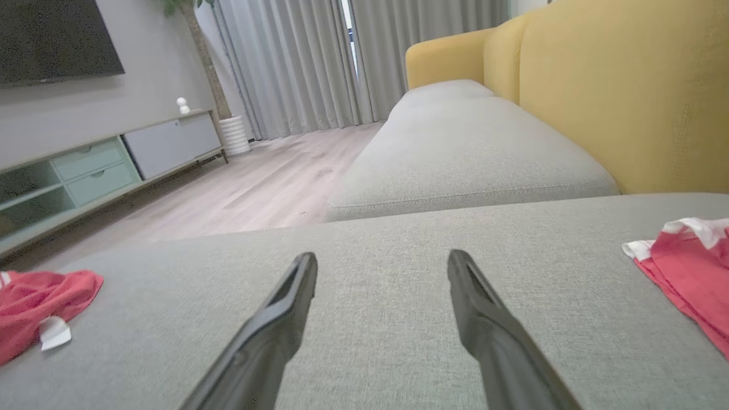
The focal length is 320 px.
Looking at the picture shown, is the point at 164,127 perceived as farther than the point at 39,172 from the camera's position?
Yes

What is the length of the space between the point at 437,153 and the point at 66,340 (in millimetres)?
674

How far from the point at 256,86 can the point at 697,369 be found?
4.164 meters

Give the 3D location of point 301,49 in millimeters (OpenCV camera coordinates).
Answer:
(-661, -1624, 3574)

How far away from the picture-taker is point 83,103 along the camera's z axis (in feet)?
7.394

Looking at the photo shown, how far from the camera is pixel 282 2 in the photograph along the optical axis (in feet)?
11.316

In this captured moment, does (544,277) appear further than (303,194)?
No

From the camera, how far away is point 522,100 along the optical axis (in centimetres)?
138.6

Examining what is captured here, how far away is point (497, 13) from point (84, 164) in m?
3.445

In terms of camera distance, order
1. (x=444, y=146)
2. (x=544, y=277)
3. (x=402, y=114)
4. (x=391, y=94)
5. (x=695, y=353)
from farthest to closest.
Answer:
(x=391, y=94) → (x=402, y=114) → (x=444, y=146) → (x=544, y=277) → (x=695, y=353)

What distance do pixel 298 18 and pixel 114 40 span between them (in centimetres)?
165.9

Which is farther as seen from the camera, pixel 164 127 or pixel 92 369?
pixel 164 127

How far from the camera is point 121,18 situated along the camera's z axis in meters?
2.586

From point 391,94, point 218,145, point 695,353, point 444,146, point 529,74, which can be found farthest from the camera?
point 391,94

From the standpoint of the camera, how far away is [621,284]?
23.8 cm

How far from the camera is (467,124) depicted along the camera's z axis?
0.959 m

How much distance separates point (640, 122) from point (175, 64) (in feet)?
11.532

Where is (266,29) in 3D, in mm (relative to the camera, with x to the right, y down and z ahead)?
(-1015, -1832, 3579)

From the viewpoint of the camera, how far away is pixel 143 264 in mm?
459

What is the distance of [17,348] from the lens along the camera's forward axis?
0.305m

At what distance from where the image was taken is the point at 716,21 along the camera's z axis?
0.389 meters

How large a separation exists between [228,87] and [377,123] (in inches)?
67.00

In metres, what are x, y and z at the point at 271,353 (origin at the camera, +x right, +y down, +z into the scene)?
(-0.021, 0.034, 0.072)
